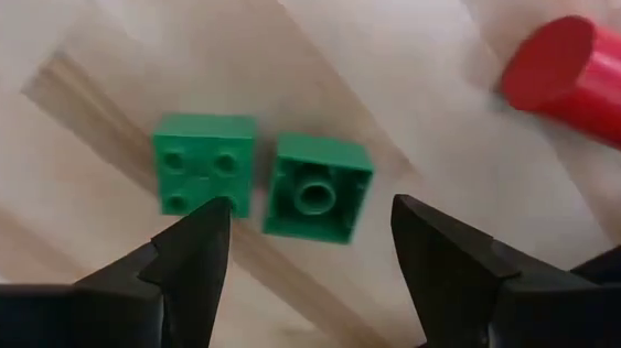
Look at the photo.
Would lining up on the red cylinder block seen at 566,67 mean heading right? yes
